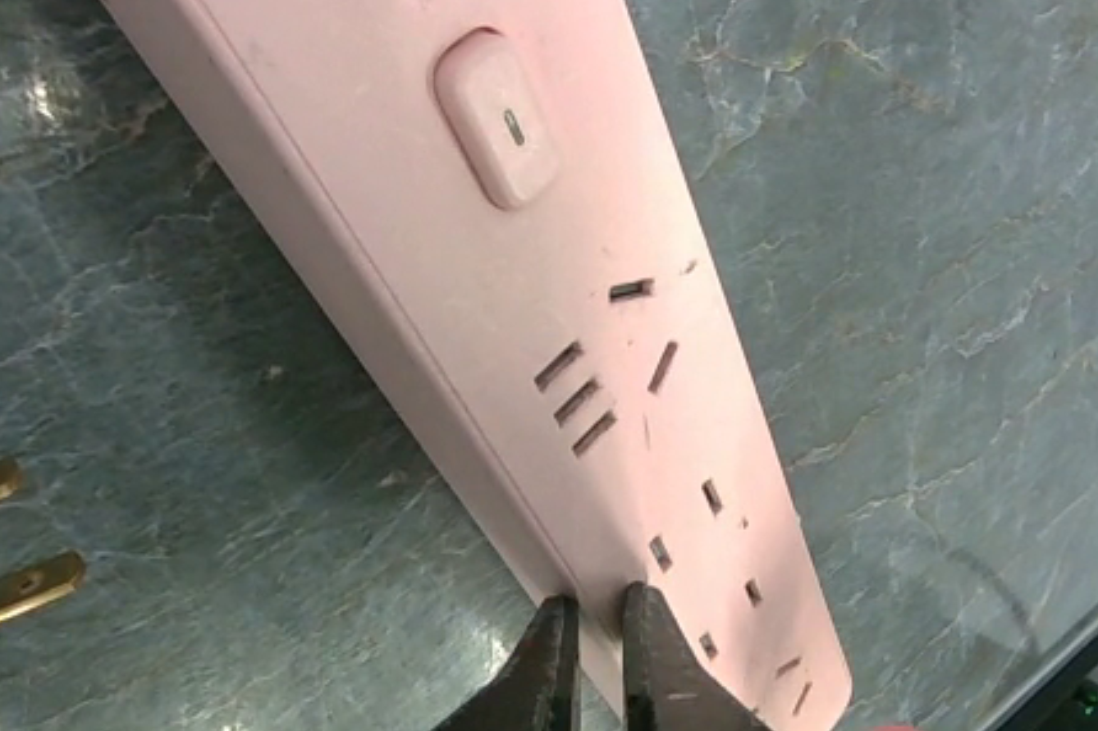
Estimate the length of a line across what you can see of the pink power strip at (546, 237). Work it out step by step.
Actual size ≈ 4.6 cm
Edge pixels: (368, 366), (670, 149)
Apparent size = √((670 - 368)² + (366 - 149)²) = 372 px
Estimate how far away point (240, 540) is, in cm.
13.0
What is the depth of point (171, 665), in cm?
13.0
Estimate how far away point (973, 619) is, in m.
0.34
